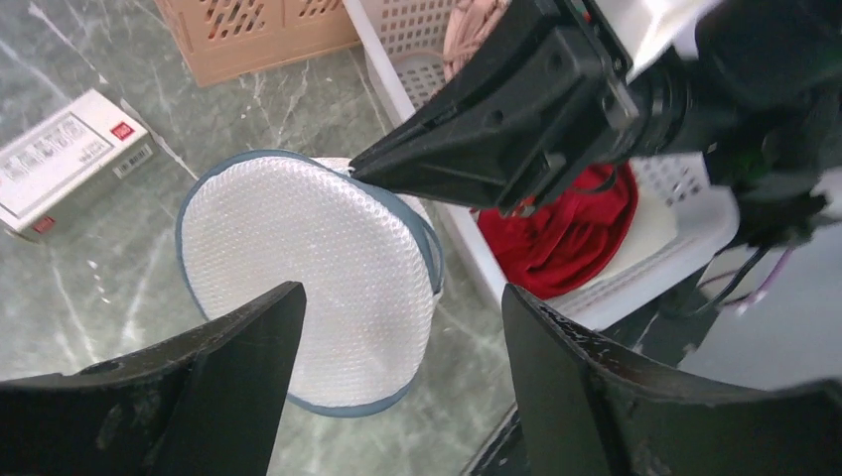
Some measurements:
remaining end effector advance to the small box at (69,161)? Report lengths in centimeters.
around 15.7 centimeters
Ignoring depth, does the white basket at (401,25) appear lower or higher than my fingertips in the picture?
higher
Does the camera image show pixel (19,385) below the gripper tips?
yes
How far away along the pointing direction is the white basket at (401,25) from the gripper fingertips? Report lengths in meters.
around 0.345 meters
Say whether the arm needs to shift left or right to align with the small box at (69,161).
left
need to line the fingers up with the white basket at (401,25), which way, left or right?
left
